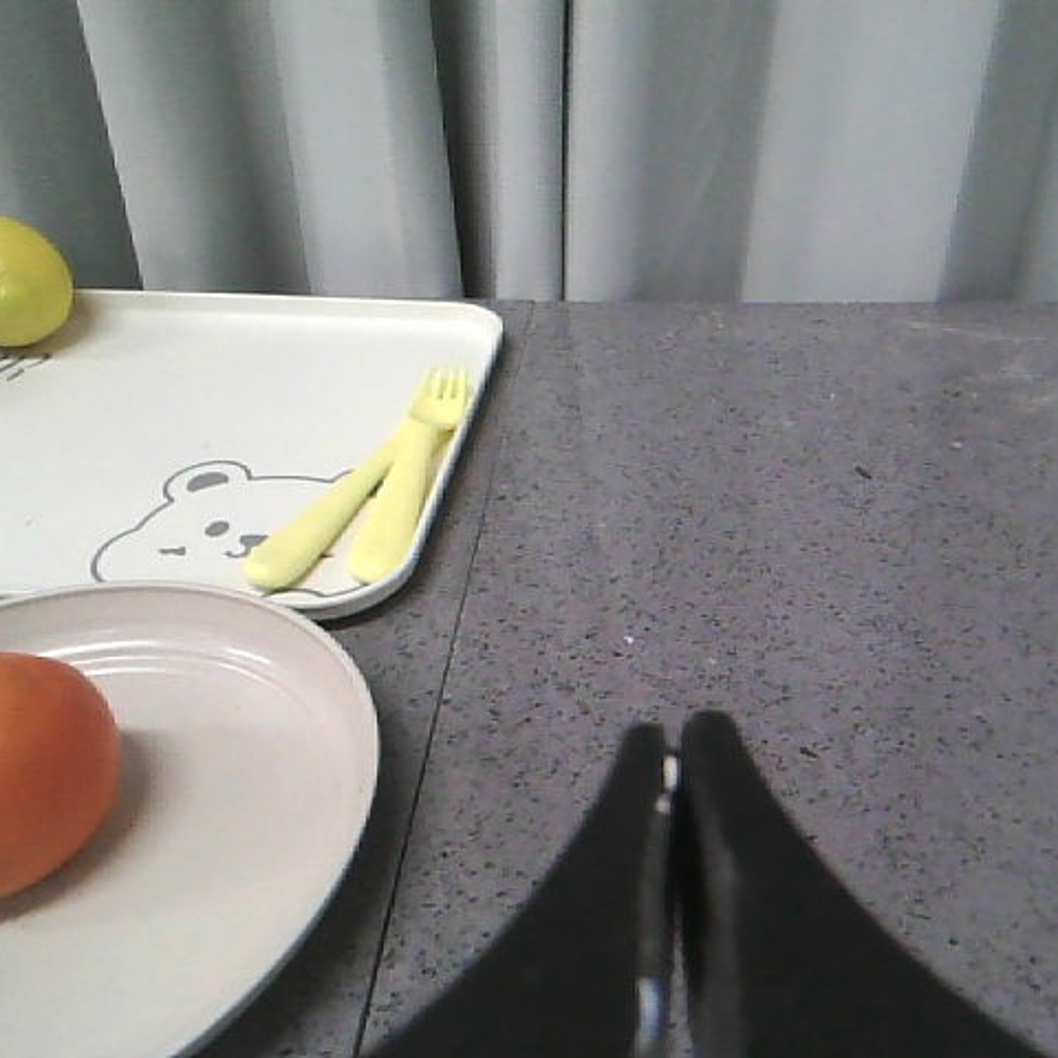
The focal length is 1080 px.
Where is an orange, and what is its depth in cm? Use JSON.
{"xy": [42, 721], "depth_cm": 29.1}
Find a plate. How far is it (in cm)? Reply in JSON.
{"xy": [126, 957], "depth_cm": 29.0}
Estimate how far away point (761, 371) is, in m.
0.582
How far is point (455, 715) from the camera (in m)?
0.367
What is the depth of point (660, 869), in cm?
8.4
